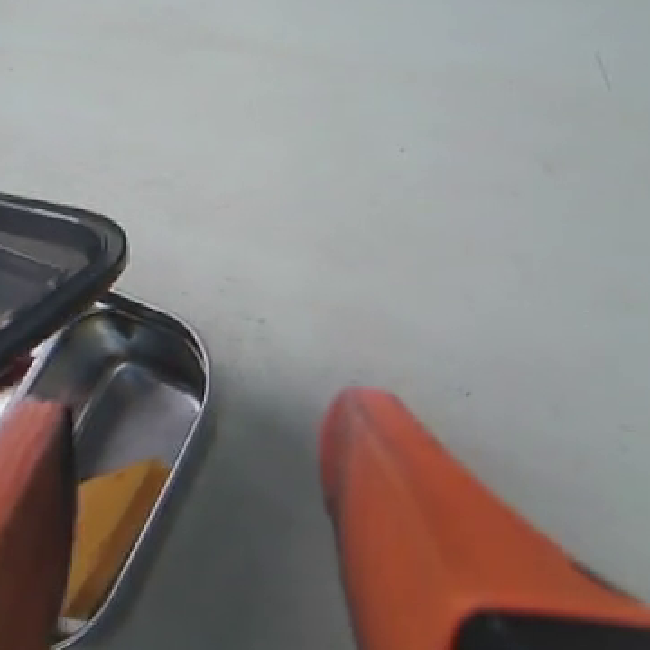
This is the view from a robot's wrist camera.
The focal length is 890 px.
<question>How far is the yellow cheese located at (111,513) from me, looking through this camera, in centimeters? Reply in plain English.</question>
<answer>Close to 38.8cm.</answer>
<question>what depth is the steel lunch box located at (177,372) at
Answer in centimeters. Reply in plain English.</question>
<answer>Depth: 43.9cm.</answer>
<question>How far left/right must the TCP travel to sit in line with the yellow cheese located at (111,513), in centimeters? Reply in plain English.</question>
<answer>That's 4.1cm to the left.</answer>
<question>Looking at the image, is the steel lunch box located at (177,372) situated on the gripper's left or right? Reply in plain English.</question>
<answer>Left, as far as I can tell.</answer>
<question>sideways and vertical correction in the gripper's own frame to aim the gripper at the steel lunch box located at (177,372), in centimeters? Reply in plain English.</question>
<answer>You'd move 1.3cm to the left and 15.3cm down.</answer>
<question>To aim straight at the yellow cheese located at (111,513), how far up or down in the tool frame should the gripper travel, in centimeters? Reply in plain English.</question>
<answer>Should be 18.4cm down.</answer>
